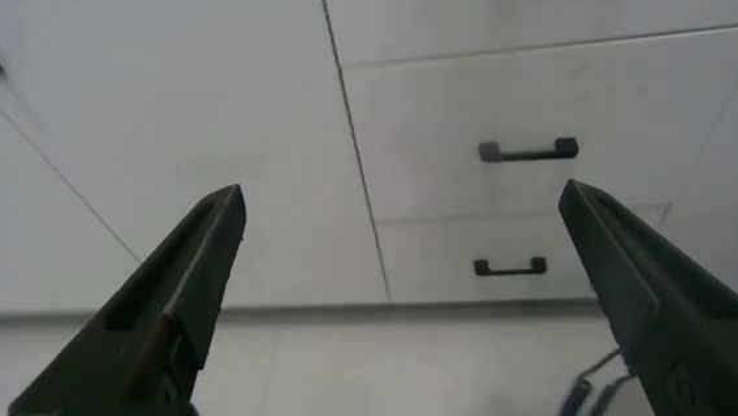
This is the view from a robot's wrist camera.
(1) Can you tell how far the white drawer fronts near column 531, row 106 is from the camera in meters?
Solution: 0.430
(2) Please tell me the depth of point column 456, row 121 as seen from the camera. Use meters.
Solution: 0.447
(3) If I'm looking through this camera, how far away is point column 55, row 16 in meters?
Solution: 0.387
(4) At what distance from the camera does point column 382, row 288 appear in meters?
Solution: 0.689
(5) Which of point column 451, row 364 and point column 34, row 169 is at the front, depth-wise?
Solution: point column 34, row 169
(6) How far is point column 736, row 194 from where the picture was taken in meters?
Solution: 0.515
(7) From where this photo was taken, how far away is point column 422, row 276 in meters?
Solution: 0.659
